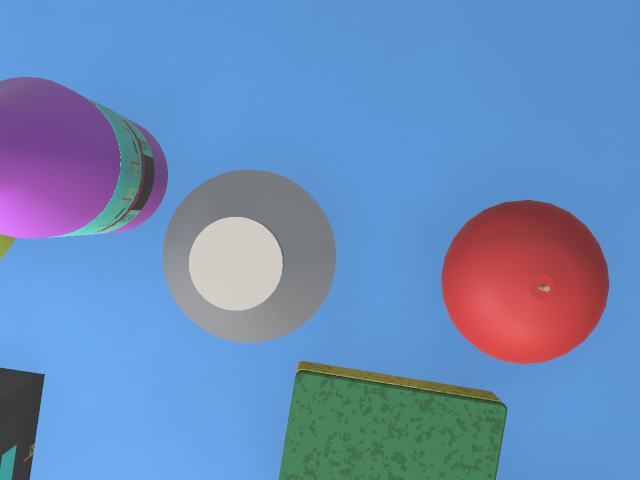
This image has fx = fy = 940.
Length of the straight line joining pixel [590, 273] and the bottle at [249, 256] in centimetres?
approximately 18.9 centimeters

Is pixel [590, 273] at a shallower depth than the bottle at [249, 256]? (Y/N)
N

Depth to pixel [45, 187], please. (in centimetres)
approximately 32.0 centimeters

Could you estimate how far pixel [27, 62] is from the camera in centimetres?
approximately 48.5 centimeters

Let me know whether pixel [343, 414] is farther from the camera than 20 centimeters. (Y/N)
Y

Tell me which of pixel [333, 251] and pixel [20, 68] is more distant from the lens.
pixel [20, 68]

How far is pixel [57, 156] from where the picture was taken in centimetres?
approximately 32.0 centimeters

